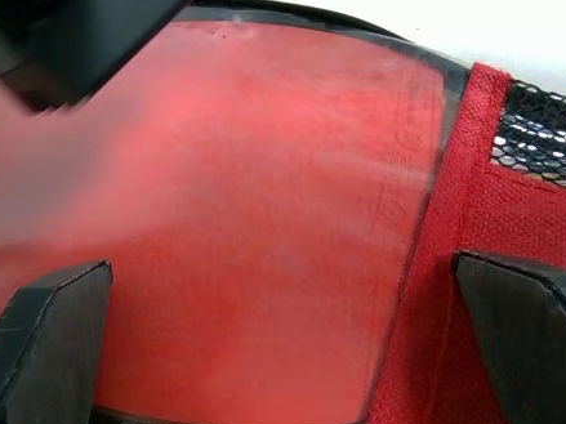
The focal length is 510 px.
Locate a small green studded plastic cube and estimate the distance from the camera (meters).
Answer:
not in this picture
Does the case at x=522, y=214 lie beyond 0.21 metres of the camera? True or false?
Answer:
false
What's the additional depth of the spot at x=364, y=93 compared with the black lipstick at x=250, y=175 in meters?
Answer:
not in this picture
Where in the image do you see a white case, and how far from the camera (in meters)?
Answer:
no white case in view
